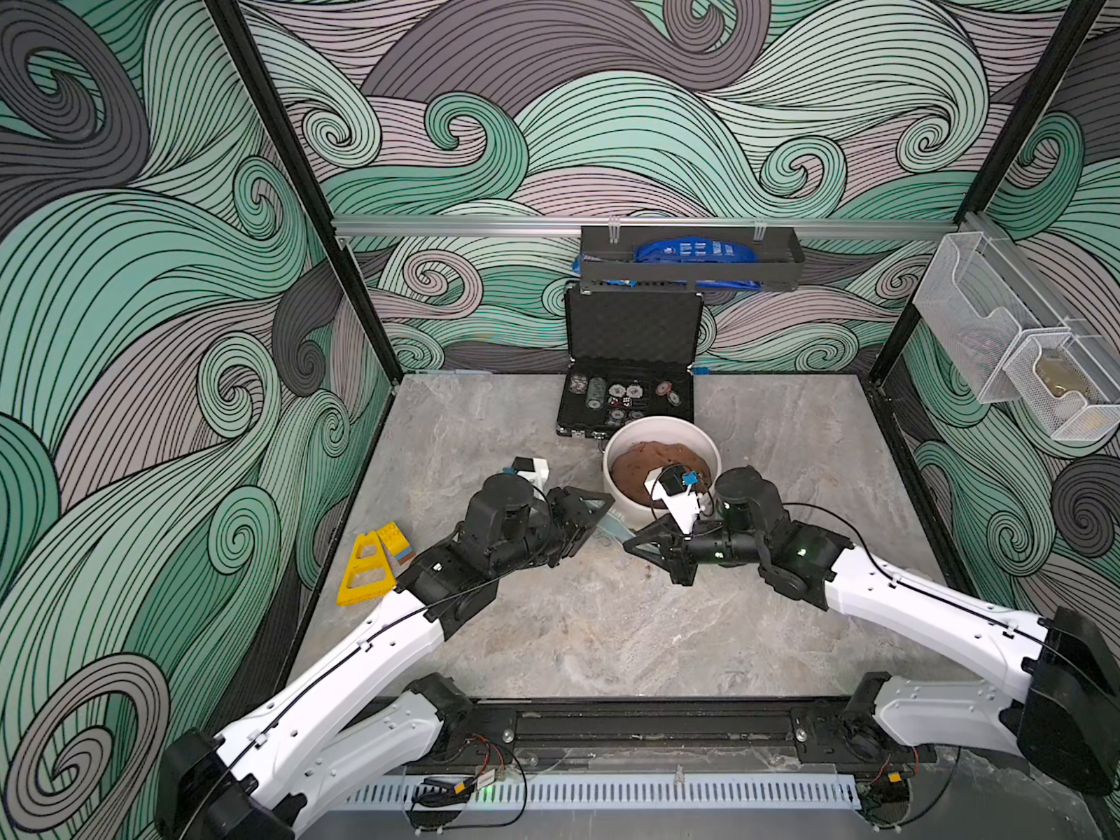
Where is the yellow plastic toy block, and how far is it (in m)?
(372, 551), 0.932 m
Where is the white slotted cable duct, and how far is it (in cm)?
(610, 791), 71.0 cm
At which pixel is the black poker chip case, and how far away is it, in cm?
(647, 341), 115.2 cm
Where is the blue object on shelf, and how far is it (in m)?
(652, 253), 0.947 m
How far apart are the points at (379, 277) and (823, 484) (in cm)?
101.9
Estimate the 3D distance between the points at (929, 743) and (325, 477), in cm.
103.9
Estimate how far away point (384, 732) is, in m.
0.567
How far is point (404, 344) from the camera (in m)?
1.207
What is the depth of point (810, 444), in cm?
110.9
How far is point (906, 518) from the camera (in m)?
0.989
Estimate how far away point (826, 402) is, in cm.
118.4
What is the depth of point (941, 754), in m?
0.732
